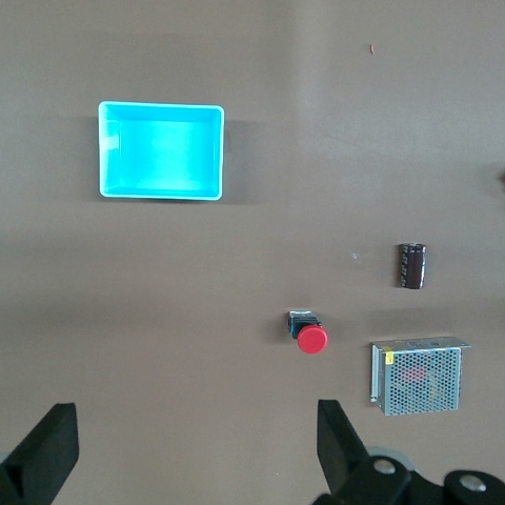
Tell me whether the jaws would still fall short of the red button once pushed 20 centimeters along their axis.
1: Yes
2: No
1
State whether the red button appears left or right of the gripper.
1: right
2: left
1
